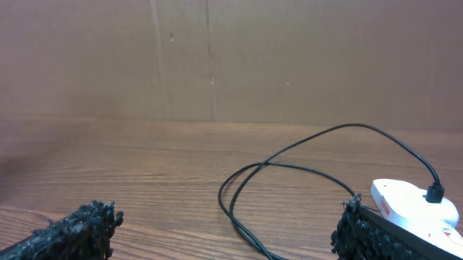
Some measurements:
Question: What's the forward offset of the white adapter from the fingertips along the tool axis (inches)? Answer in JSON.
Answer: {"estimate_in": 4.7}

Question: lateral/vertical alignment correction for the white adapter
(Unit: inches) Answer in JSON. Count left and down as positive.
Answer: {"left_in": -8.4, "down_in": 4.8}

